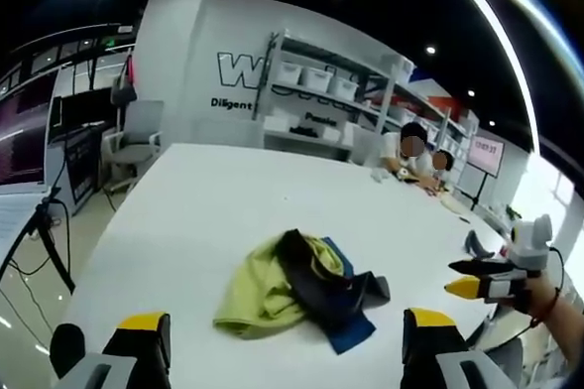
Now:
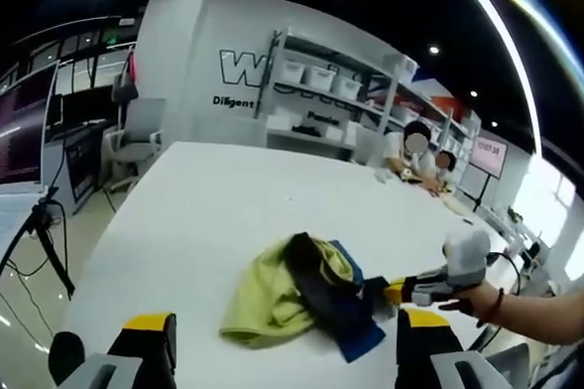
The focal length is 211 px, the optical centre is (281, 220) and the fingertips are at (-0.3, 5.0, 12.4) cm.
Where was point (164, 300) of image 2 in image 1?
[161, 294]
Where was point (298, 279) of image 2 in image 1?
[290, 273]
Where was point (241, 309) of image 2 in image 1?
[234, 301]
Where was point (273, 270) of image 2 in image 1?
[265, 265]
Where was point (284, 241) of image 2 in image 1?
[276, 238]
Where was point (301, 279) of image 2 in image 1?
[292, 273]
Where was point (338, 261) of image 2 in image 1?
[329, 257]
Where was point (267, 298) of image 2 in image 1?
[259, 291]
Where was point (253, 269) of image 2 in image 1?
[246, 264]
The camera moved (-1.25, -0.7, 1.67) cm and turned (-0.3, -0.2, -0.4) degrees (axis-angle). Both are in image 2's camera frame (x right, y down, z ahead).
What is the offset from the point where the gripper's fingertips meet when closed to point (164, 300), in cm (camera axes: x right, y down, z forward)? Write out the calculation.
In image 1: (161, 294)
Lens distortion: too large to triangulate
Estimated depth ≈ 26.6 cm
Right of the camera ≈ -17.7 cm
Down from the camera ≈ 12.1 cm
From the fingertips = (right, down, depth) − fingertips = (-17.7, 12.1, 26.6) − (-0.3, 5.0, 12.4) = (-17.4, 7.1, 14.2) cm
If I closed now, would that point be between the fingertips? no
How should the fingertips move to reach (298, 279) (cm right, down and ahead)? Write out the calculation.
In image 1: (290, 273)
Lens distortion: small
With the camera's turn undone = (290, 273) rotated by (0.3, 0.2, 0.4) degrees = (290, 272)
Shift in x = 290 − 298 = -8 px, too small to triangulate
Estimated depth ≈ 32.3 cm
Right of the camera ≈ 2.8 cm
Down from the camera ≈ 9.4 cm
From the fingertips = (right, down, depth) − fingertips = (2.8, 9.4, 32.3) − (-0.3, 5.0, 12.4) = (3.1, 4.4, 19.9) cm
If I closed now, would that point be between the fingertips? no
